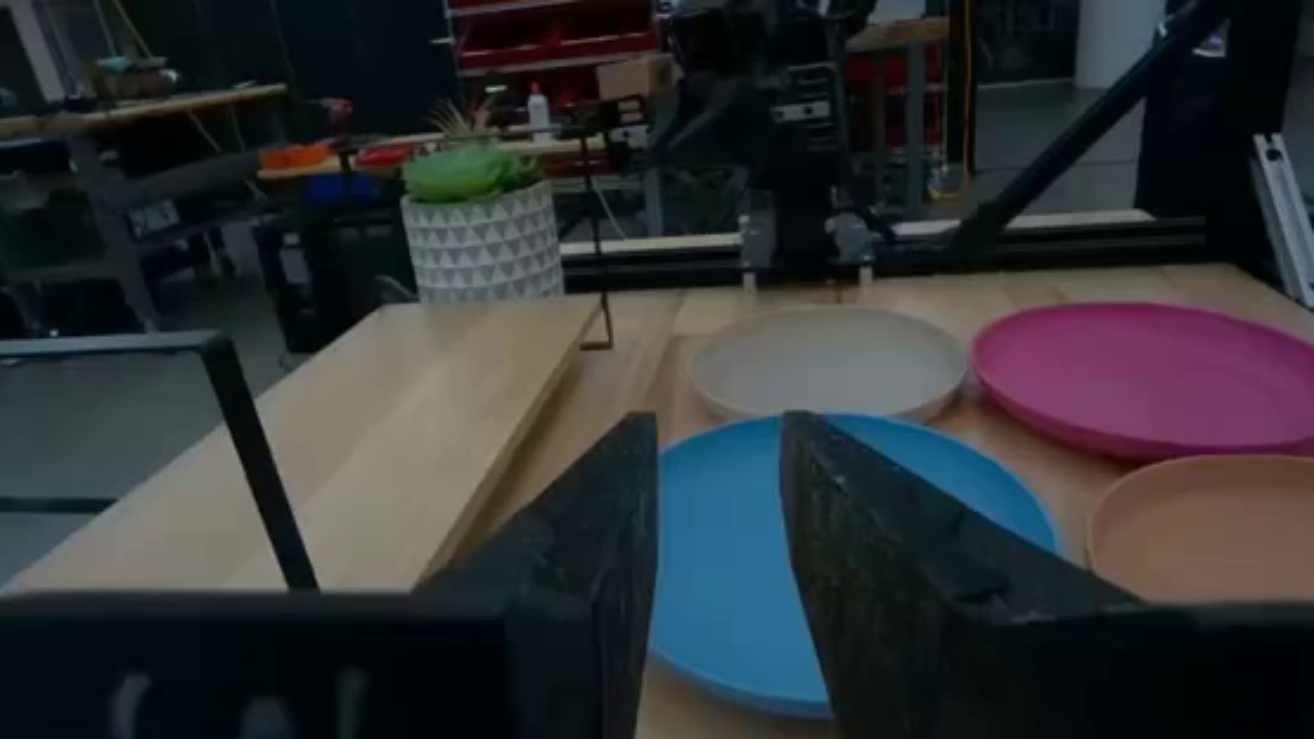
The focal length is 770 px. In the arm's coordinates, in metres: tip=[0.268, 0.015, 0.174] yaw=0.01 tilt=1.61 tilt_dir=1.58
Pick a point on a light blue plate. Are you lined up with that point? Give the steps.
Light blue plate: pixel (732, 640)
Spot straight below the gripper: below the image
Error right in the image ≈ 0.005 m
Error up in the image ≈ 0.159 m
Image right, in the arm's axes = (cos(yaw), sin(yaw)) = (cos(0.01), sin(0.01)) = (1.000, 0.010)
Image up, in the arm's axes = (-sin(yaw), cos(yaw)) = (-0.010, 1.000)
Move = error right × image right + error up × image up = 0.005 × (1.000, 0.010) + 0.159 × (-0.010, 1.000) = (0.003, 0.159) m
Goal = tip + move = (0.268, 0.015) + (0.003, 0.159) = (0.271, 0.174) m
Distance to move = √(0.003² + 0.159²) = 0.159 m
Lined up (within 0.02 m)? 0.159 ≥ 0.02, so no
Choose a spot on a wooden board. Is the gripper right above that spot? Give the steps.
Wooden board: pixel (401, 418)
Spot straight below the gripper: below the image
Error right in the image ≈ -0.177 m
Error up in the image ≈ 0.317 m
Image right, in the arm's axes = (cos(yaw), sin(yaw)) = (cos(0.01), sin(0.01)) = (1.000, 0.010)
Image up, in the arm's axes = (-sin(yaw), cos(yaw)) = (-0.010, 1.000)
Move = error right × image right + error up × image up = -0.177 × (1.000, 0.010) + 0.317 × (-0.010, 1.000) = (-0.180, 0.315) m
Goal = tip + move = (0.268, 0.015) + (-0.180, 0.315) = (0.088, 0.330) m
Distance to move = √((-0.180)² + 0.315²) = 0.363 m
Lined up (within 0.02 m)? 0.363 ≥ 0.02, so no
